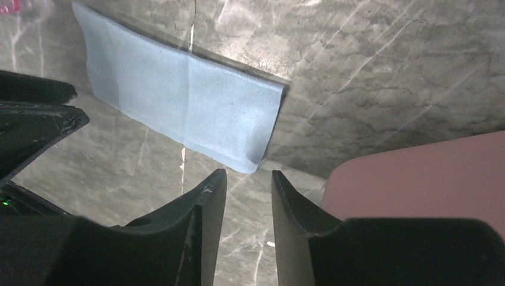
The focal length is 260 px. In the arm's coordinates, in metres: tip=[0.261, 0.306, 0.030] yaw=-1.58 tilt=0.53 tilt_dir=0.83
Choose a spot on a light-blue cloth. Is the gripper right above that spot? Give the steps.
Light-blue cloth: pixel (202, 103)
Where the gripper would land: (260, 157)
Error right in the image ≈ -0.037 m
Error up in the image ≈ 0.032 m
Image right, in the arm's axes = (cos(yaw), sin(yaw)) = (cos(-1.58), sin(-1.58)) = (-0.009, -1.000)
Image up, in the arm's axes = (-sin(yaw), cos(yaw)) = (1.000, -0.009)
Move = error right × image right + error up × image up = -0.037 × (-0.009, -1.000) + 0.032 × (1.000, -0.009) = (0.032, 0.037) m
Target = tip + move = (0.261, 0.306) + (0.032, 0.037) = (0.293, 0.343) m
Distance to move = √(0.032² + 0.037²) = 0.049 m
Lined up (within 0.02 m)? 0.049 ≥ 0.02, so no
